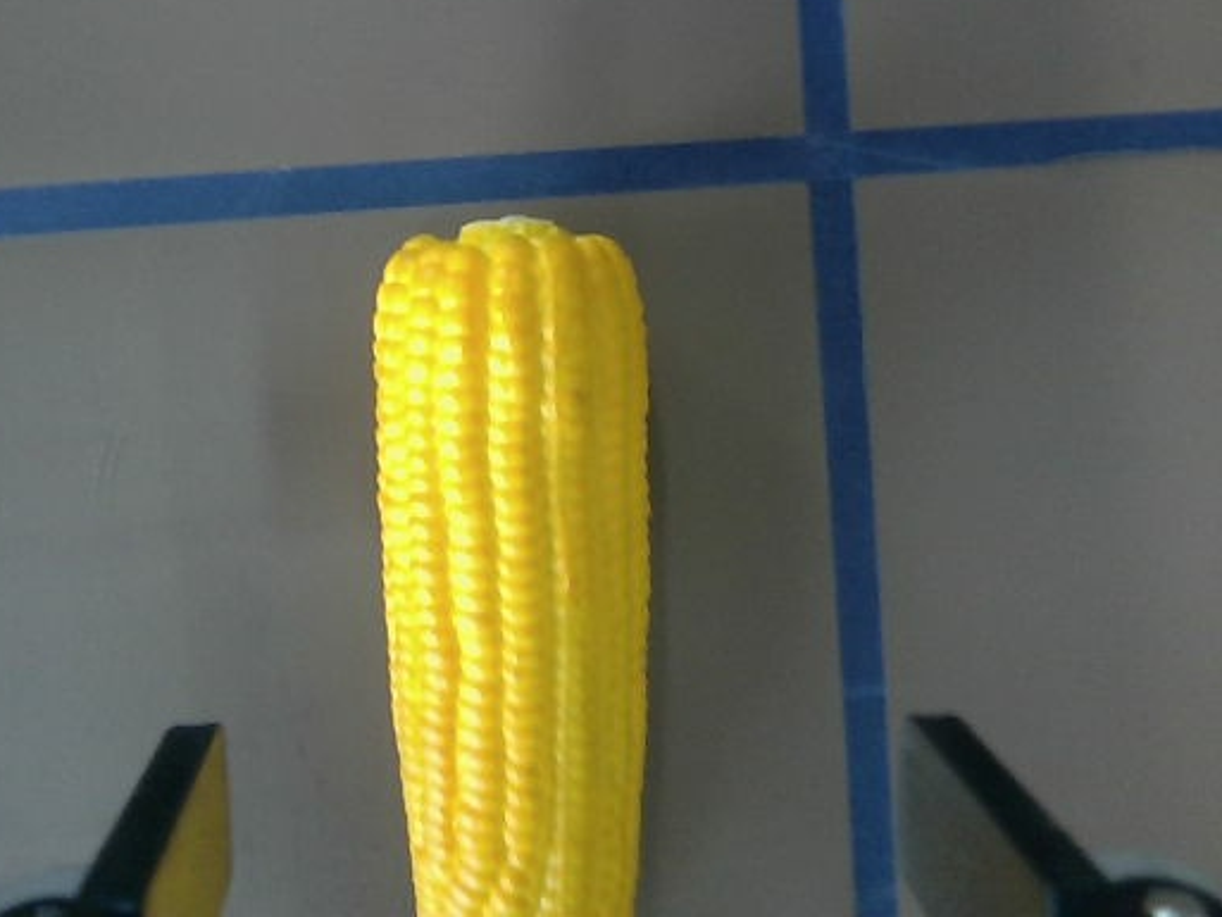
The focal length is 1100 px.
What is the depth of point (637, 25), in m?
0.230
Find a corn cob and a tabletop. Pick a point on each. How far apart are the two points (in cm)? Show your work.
Corn cob: at (510, 584), depth ≈ 19.5 cm
Tabletop: at (32, 558), depth ≈ 22.8 cm
Gap in the image plane ≈ 9.8 cm
Depth gap = 22.8 − 19.5 = 3.3 cm
Total distance = √(gap in the image plane² + depth gap²) = √(9.8² + 3.3²) = 10.3 cm
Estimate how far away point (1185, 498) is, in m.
0.245
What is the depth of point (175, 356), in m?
0.228
